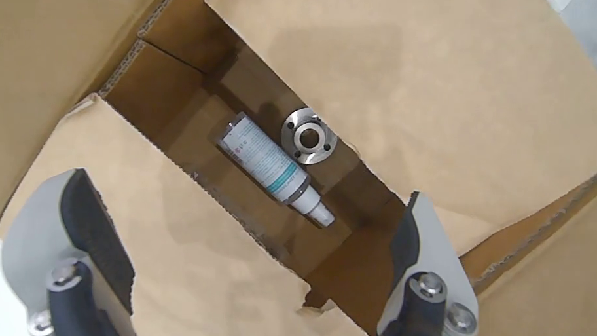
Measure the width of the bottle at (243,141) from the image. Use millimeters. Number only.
39

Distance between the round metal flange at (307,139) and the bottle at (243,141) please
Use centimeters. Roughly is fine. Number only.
7

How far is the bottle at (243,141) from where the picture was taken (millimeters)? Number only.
297

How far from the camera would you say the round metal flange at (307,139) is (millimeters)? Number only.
325

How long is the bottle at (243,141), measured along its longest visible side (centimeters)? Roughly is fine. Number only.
15

